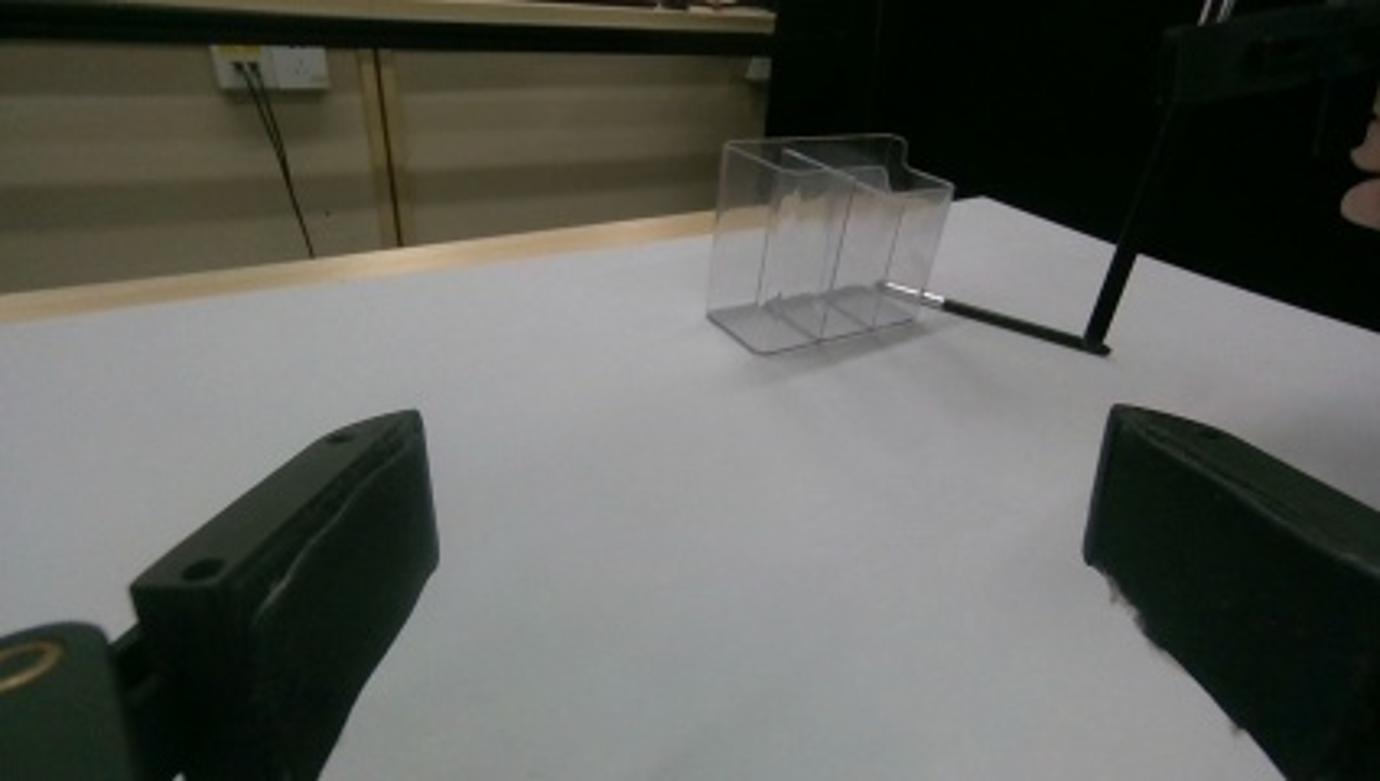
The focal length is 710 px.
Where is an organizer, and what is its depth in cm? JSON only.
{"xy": [831, 213], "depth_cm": 35.4}
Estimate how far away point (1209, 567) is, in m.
0.072
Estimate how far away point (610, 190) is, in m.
1.717
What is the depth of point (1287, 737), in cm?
6.5
